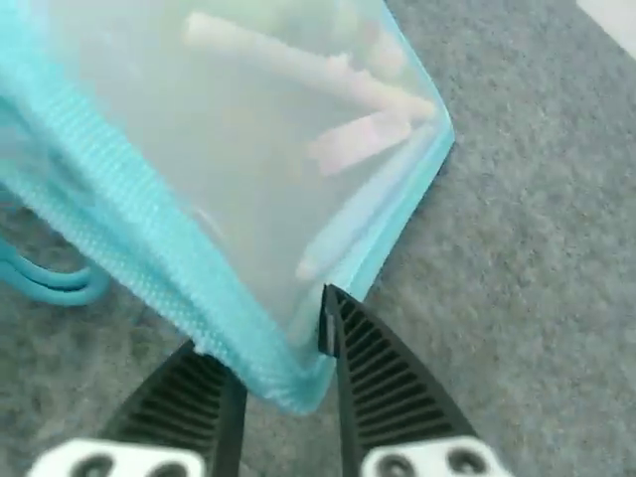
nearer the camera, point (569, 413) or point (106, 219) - Point (106, 219)
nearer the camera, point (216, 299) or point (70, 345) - Point (216, 299)
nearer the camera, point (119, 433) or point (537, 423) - Point (119, 433)
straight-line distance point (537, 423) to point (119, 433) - 0.20m
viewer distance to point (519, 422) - 0.21m
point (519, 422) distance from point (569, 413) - 0.03m
